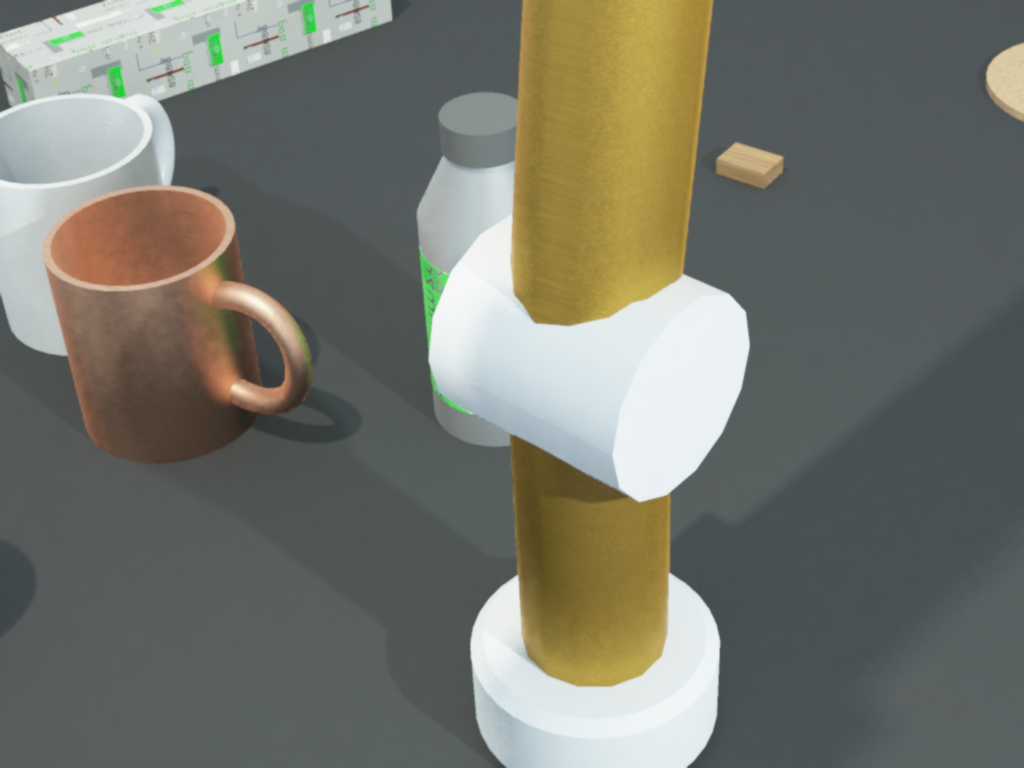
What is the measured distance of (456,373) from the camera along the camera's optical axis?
0.456 metres

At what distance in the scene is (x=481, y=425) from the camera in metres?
0.648

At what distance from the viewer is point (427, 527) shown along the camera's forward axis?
620 millimetres

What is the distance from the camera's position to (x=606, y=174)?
0.409m

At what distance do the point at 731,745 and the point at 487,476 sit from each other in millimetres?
152

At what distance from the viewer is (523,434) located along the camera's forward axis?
0.454 m

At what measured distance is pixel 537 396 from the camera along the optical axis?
43.9 centimetres

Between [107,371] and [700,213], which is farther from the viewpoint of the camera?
[700,213]

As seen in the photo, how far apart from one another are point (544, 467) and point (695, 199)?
0.347 m

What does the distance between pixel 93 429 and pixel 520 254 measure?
281mm

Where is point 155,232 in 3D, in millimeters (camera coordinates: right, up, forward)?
(-139, 59, 670)

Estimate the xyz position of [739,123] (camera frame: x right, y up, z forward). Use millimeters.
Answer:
(111, 127, 837)

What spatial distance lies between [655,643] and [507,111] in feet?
0.640

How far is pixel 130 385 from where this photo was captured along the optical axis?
63.2 centimetres

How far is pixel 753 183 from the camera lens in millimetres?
790

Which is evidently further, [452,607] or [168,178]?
[168,178]

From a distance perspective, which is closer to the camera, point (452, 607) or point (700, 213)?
point (452, 607)
